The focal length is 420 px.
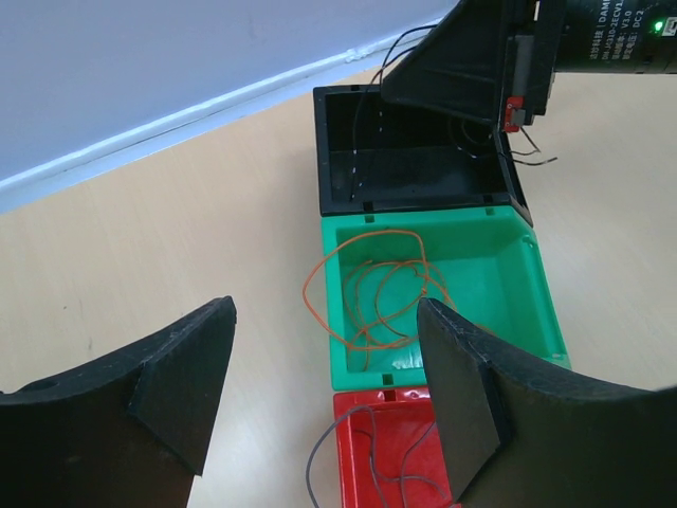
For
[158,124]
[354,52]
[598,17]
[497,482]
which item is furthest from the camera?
[354,52]

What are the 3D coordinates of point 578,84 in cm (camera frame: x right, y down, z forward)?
(25.8, -19.1, 44.6)

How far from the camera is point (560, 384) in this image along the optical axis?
70 mm

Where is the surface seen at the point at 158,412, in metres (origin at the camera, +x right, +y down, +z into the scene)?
(-0.040, 0.033, 0.090)

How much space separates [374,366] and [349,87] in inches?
8.89

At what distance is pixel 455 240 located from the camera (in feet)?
1.067

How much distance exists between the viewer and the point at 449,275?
357mm

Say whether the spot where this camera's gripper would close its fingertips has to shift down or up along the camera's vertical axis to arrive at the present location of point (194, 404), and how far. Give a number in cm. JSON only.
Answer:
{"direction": "down", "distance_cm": 2.3}

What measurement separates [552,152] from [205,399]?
41.2cm

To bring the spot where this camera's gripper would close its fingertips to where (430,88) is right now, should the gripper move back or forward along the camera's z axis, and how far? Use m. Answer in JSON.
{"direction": "forward", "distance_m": 0.092}

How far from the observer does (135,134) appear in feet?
1.343

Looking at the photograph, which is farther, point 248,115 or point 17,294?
point 248,115

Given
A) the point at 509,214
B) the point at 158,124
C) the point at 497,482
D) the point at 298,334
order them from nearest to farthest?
the point at 497,482 → the point at 509,214 → the point at 298,334 → the point at 158,124

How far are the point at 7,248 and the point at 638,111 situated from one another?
630 mm

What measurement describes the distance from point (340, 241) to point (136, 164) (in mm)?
232

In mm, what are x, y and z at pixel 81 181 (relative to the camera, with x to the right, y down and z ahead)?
(-246, -74, 389)

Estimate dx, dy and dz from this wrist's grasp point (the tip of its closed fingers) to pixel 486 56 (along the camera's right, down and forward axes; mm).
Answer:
(81, -122, 65)

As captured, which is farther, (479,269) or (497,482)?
(479,269)

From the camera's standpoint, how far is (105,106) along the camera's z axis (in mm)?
377

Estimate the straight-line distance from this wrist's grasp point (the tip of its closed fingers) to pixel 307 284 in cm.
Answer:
20.7

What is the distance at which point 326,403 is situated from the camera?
321mm

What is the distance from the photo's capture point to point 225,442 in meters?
0.309

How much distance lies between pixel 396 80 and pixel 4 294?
14.14 inches

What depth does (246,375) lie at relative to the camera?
0.327 metres

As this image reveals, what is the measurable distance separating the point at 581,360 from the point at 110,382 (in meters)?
0.360

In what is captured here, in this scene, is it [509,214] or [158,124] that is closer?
[509,214]

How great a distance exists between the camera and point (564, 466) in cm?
5.8
